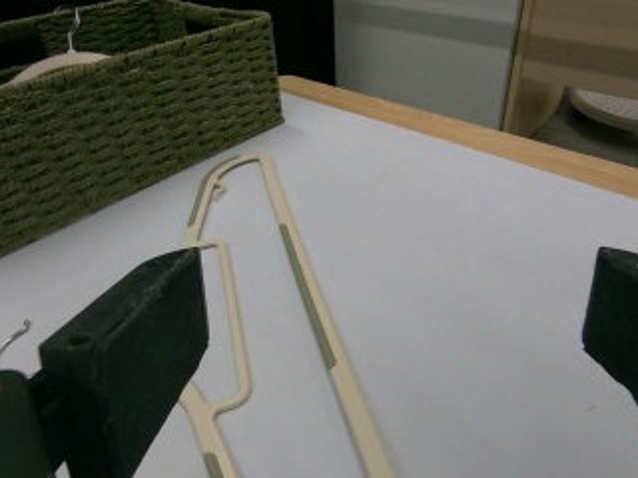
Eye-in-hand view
3D distance between point (475, 40) and point (146, 62)	50.0 inches
point (447, 40) depth (from camera)	55.6 inches
point-to-point distance point (415, 415)–point (312, 437)	2.2 inches
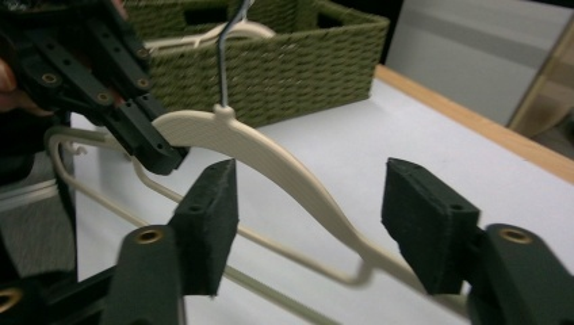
3D distance between point (423, 100) and point (408, 37)	46.9 inches
point (423, 100) depth (from camera)	20.4 inches
point-to-point distance point (175, 138)–point (414, 199)	4.9 inches
